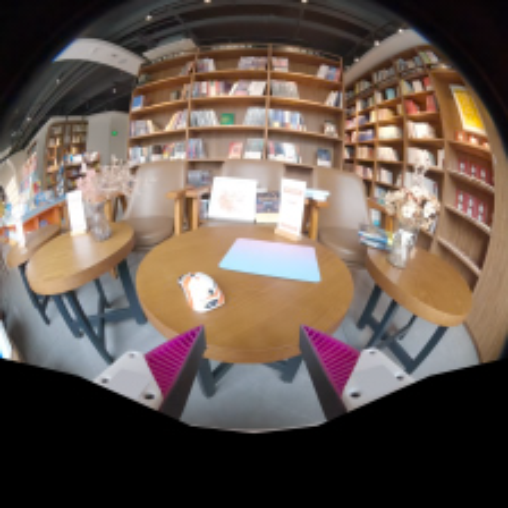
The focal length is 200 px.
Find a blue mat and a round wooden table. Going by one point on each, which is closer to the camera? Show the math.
Blue mat: at (271, 261), depth ≈ 54.8 cm
Round wooden table: at (246, 307), depth ≈ 38.1 cm
Depths: 38.1 < 54.8
Answer: round wooden table
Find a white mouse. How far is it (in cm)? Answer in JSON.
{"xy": [202, 291], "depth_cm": 36.1}
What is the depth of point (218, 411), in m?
0.55
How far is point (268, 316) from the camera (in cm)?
36.1
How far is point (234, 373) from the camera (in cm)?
72.3
